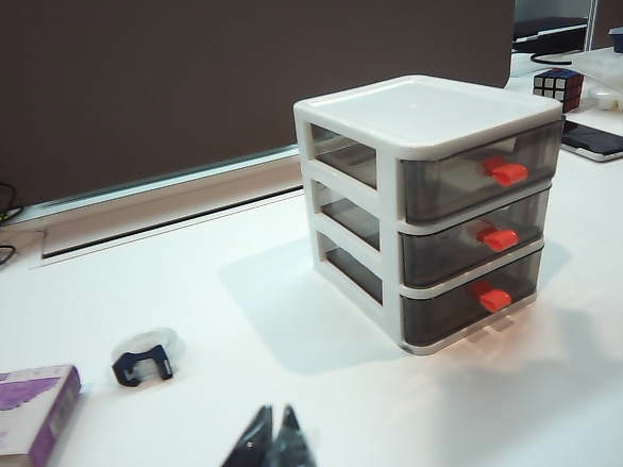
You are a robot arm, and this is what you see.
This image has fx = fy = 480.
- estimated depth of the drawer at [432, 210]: 29.0 centimetres
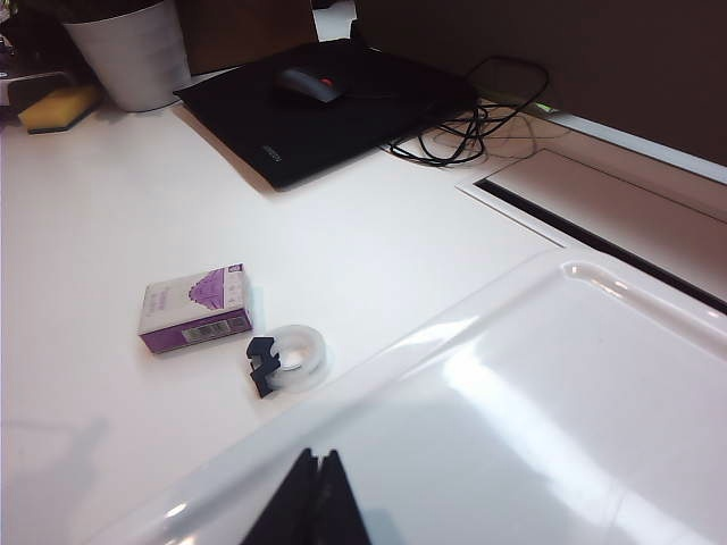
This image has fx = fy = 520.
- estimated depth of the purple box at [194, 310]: 36.4 centimetres
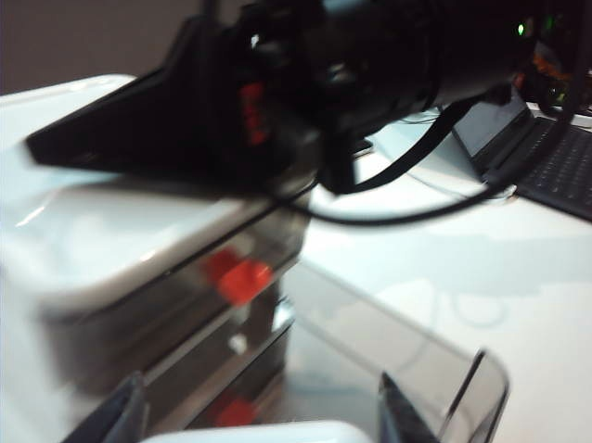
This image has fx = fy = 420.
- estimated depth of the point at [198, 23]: 15.3 centimetres
